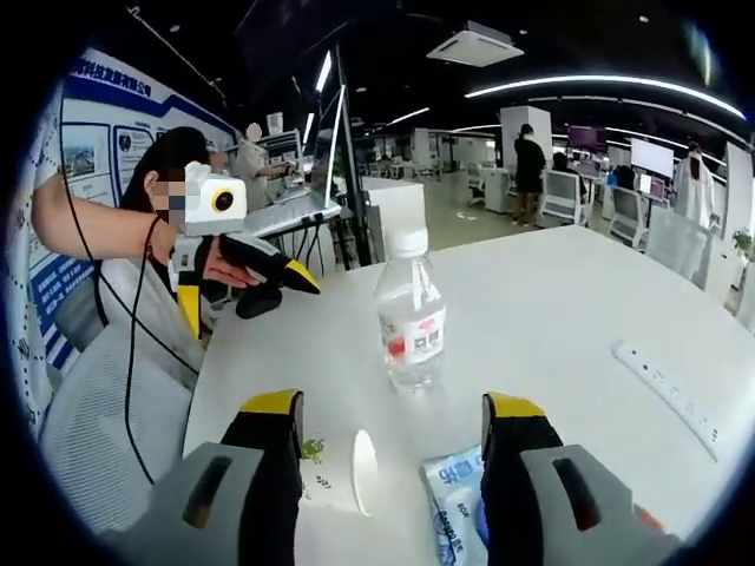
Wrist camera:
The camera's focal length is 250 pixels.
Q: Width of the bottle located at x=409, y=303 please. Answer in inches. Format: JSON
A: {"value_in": 2.2}
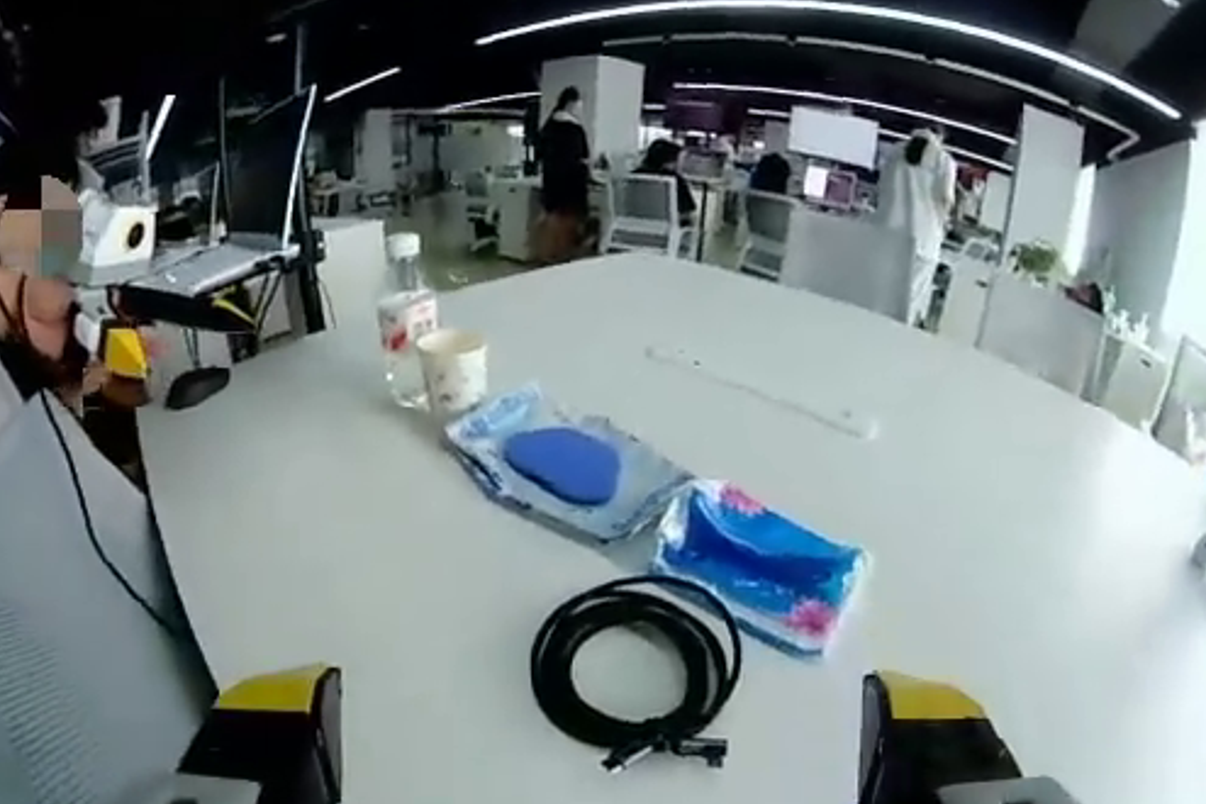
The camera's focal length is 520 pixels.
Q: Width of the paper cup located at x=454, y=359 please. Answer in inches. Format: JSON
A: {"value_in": 2.3}
